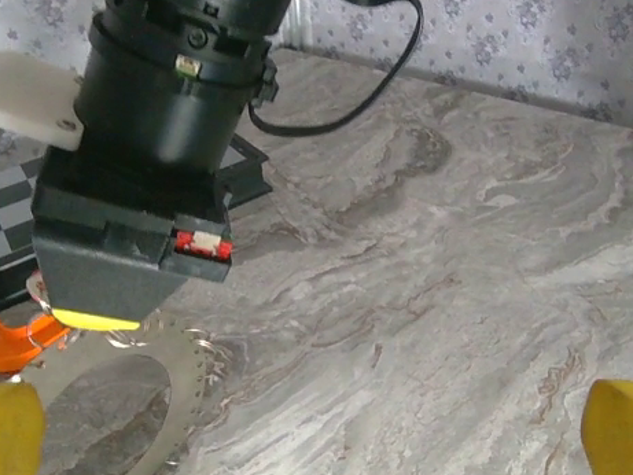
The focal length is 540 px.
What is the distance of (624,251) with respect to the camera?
18.98 inches

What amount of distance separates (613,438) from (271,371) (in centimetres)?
33.1

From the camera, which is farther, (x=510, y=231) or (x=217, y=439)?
(x=510, y=231)

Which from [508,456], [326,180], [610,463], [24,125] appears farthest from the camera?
[326,180]

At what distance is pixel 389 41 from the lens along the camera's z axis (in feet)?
2.941

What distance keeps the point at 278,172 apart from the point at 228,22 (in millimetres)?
458

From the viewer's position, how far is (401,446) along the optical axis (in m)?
0.351

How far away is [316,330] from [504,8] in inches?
22.63

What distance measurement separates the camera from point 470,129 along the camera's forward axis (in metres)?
0.669

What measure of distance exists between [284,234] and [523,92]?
0.485m

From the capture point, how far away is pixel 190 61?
0.163 meters

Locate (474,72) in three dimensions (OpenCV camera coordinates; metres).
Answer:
(0.245, -0.257, 0.830)

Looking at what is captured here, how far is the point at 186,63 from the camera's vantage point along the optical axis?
0.163m

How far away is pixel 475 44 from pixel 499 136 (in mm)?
229

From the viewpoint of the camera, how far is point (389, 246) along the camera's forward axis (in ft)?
1.656

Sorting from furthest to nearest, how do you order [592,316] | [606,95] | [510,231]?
[606,95] → [510,231] → [592,316]

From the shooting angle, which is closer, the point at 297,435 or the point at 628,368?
the point at 297,435

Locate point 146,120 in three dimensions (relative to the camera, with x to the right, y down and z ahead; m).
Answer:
(-0.055, -0.038, 0.171)

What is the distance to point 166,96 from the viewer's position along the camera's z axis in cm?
16.7

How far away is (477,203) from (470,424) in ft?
0.828

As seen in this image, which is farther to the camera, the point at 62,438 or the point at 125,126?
the point at 62,438

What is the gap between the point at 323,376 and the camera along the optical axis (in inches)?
15.60

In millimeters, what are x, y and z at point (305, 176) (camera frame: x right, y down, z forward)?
(-13, -69, 605)
